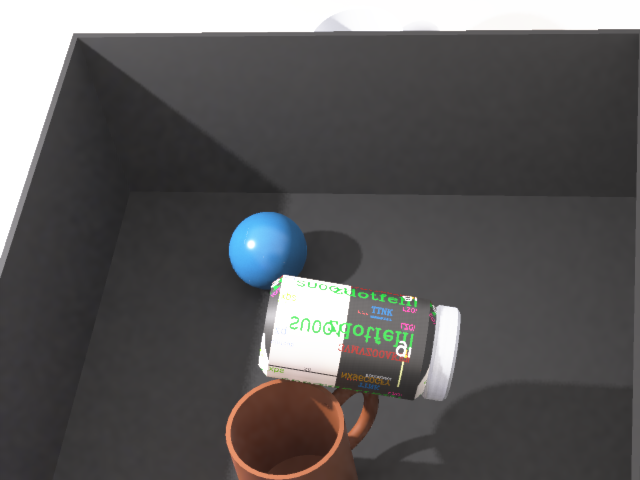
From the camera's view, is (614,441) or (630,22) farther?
(630,22)

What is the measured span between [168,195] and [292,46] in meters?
0.20

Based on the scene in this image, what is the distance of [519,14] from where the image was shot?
1.36 metres

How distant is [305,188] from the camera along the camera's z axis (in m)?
1.26

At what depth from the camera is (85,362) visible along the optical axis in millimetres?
1188

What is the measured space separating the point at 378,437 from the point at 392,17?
32.7 cm

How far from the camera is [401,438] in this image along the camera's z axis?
1109 millimetres

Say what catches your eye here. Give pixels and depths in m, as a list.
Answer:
- ball [267,249]: 1.166 m

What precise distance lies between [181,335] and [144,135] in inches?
6.21

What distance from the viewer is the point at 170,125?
1222 millimetres

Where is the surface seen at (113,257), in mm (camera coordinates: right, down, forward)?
(-157, 13, 1248)

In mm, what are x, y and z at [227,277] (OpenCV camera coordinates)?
(-69, 28, 1220)

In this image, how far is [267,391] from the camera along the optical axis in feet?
3.43

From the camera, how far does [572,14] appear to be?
4.433 feet

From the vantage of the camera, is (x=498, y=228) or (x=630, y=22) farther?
(x=630, y=22)

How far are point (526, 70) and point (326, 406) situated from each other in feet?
0.90

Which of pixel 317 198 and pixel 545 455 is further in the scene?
pixel 317 198

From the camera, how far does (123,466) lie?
1126 mm
